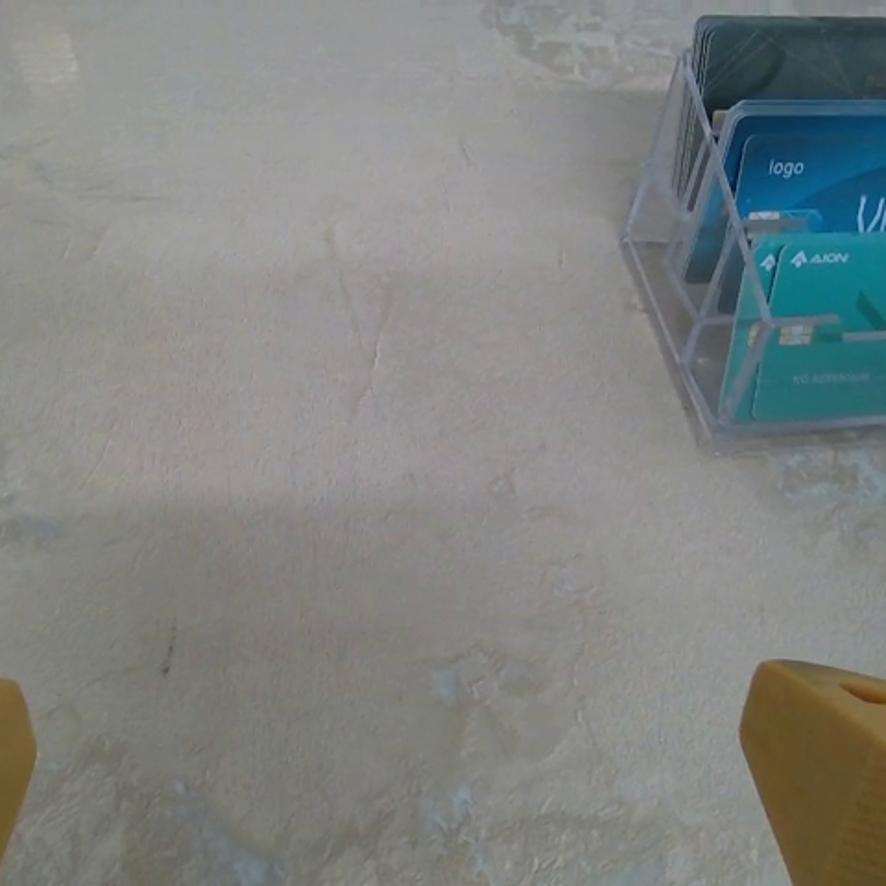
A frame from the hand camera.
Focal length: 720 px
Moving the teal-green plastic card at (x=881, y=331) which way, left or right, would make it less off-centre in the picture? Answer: left
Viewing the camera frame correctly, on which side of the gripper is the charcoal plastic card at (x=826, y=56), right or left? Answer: right
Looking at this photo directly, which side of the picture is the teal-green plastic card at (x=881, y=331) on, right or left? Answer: right
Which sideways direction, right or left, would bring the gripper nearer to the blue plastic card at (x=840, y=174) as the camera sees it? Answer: right
